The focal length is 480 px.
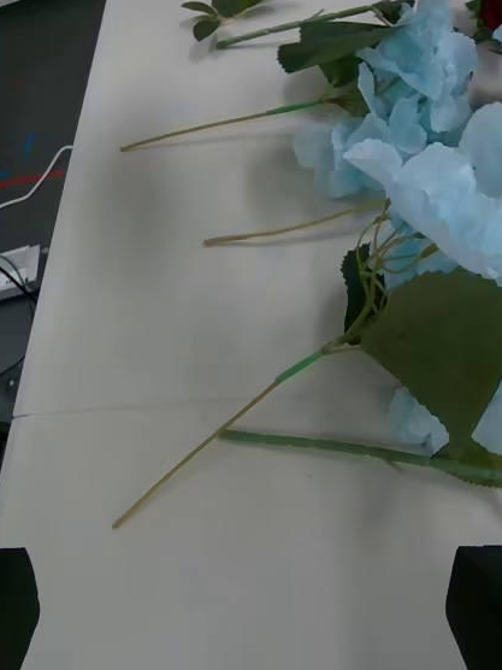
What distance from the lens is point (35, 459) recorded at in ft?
1.11

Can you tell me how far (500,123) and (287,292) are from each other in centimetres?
16.3

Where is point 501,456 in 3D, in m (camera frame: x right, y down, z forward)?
(0.133, 0.064, 0.257)

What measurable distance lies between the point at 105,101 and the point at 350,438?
438 millimetres

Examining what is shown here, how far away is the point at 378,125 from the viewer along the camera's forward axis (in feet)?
1.04

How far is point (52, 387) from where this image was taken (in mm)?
360

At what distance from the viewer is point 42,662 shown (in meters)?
0.28

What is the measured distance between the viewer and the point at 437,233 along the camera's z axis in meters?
0.20

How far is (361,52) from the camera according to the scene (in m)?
0.32

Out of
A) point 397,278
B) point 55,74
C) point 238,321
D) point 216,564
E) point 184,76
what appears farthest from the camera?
point 55,74

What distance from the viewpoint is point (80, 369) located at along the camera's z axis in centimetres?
36.1

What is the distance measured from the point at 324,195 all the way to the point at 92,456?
263 mm

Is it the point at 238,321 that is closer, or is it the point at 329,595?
the point at 329,595

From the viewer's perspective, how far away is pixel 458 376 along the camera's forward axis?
0.669 ft

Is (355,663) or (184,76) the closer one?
(355,663)

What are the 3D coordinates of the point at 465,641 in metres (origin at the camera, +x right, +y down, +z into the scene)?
(0.043, 0.061, 0.096)

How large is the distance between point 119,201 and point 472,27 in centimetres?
35.0

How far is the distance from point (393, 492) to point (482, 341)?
0.12m

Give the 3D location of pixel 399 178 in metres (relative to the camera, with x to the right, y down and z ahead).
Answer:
(0.067, -0.071, 0.215)

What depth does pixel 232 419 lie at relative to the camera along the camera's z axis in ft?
1.03

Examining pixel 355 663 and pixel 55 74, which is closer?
pixel 355 663

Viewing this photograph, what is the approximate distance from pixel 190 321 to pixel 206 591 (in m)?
0.18

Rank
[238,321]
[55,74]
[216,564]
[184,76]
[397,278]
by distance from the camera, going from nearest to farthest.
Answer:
[397,278], [216,564], [238,321], [184,76], [55,74]
